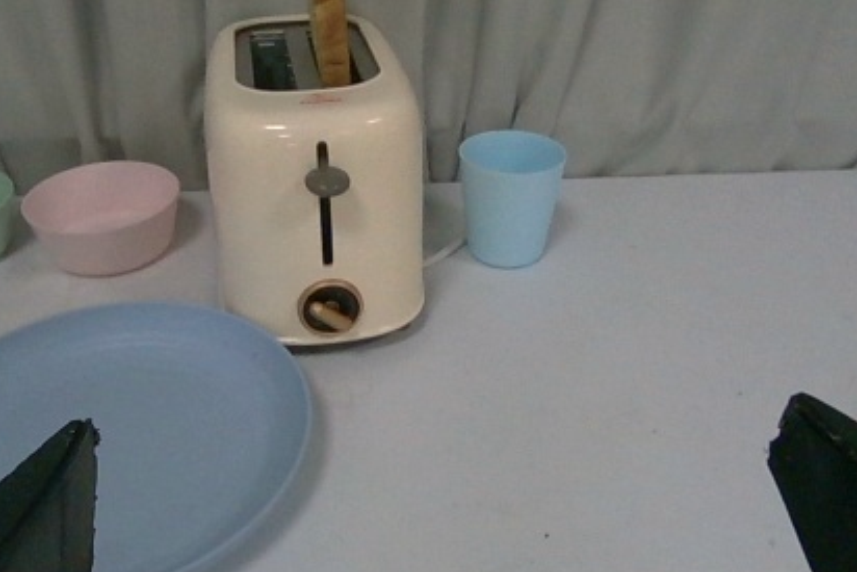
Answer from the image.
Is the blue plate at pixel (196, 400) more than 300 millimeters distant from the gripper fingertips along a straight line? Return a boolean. true
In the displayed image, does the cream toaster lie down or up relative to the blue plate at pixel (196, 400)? up
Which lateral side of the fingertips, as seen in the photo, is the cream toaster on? left
